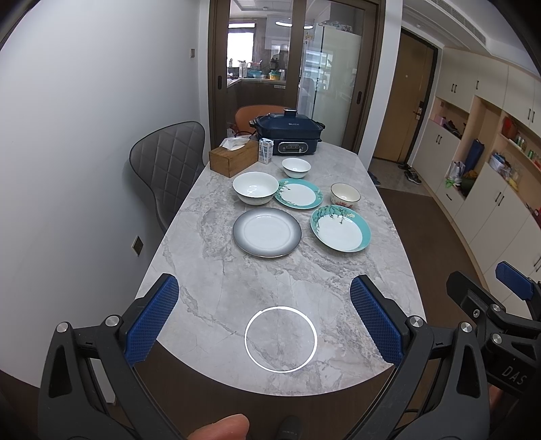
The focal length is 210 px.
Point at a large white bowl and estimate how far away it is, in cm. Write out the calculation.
Location: (256, 188)
Edge pixels: (233, 188), (277, 188)
Span in pixels = 277 - 233 = 44 px
Physical span: about 15.5 cm
Distance = focal length * physical span / span in pixels = 210 * 15.5 / 44 = 74.0 cm
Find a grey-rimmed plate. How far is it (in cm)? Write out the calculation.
Location: (267, 232)
Edge pixels: (232, 233), (302, 233)
Span in pixels = 302 - 232 = 70 px
Physical span: about 19.9 cm
Distance = focal length * physical span / span in pixels = 210 * 19.9 / 70 = 59.7 cm
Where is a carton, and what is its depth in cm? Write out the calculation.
Location: (265, 150)
Edge pixels: (265, 164), (266, 138)
Span in pixels = sqrt((266 - 265)^2 + (164 - 138)^2) = 26 px
Physical span: about 11.3 cm
Distance = focal length * physical span / span in pixels = 210 * 11.3 / 26 = 91.3 cm
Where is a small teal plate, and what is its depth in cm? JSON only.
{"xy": [298, 194], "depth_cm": 72.9}
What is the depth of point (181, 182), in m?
1.14
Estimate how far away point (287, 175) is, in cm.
84.1
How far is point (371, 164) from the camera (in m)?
2.71
